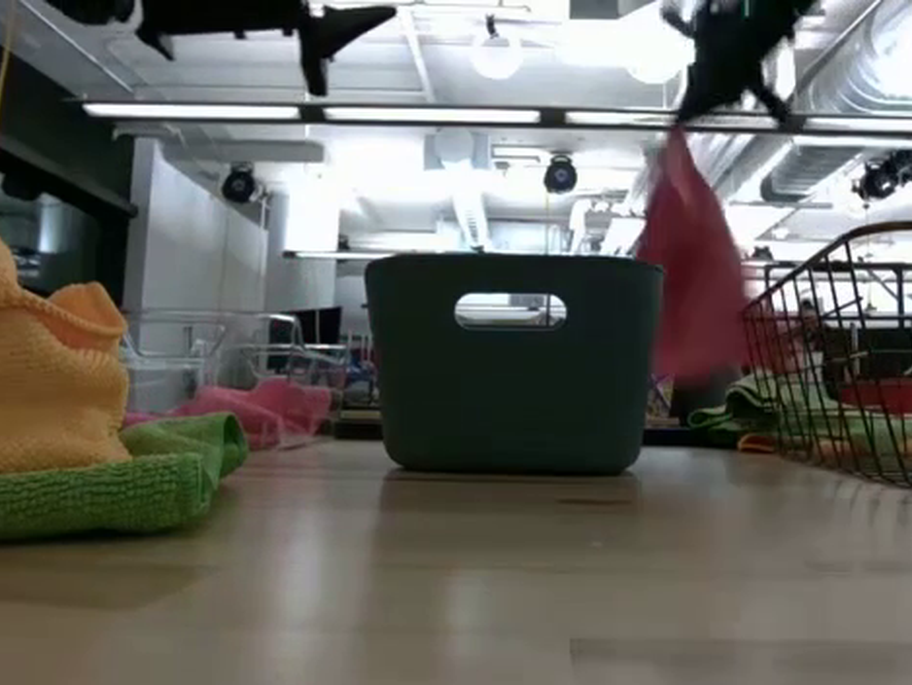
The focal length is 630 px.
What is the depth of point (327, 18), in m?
0.596
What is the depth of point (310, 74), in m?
0.609
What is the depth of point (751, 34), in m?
0.611
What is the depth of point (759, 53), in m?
0.622
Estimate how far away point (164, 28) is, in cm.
55.1
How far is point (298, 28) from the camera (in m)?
0.594
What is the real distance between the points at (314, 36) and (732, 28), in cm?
39.9
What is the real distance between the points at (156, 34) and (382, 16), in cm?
19.4
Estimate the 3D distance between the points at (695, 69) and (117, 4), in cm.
52.7
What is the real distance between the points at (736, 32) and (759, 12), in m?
0.025
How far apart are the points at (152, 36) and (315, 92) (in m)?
0.141
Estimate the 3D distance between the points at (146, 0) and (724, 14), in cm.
53.3
